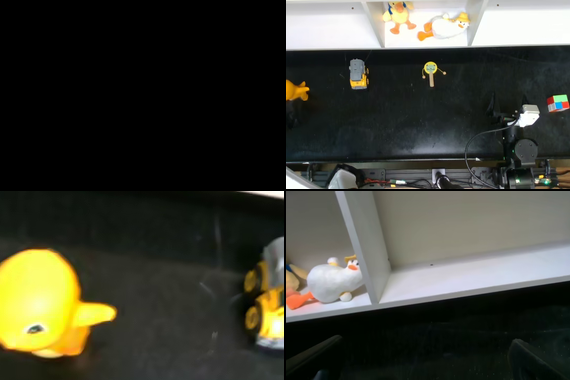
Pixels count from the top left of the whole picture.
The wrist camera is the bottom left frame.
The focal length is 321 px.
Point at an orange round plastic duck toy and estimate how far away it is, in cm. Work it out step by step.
Location: (33, 304)
Endpoints: (2, 347), (75, 272)
Size in the image = √((75 - 2)² + (347 - 272)²) = 105 px
True size ≈ 6.9 cm
Distance = focal length × true size / size in the image = 321 × 6.9 / 105 = 21.1 cm
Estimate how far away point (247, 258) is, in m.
0.366
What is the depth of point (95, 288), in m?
0.345
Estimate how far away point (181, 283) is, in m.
0.351
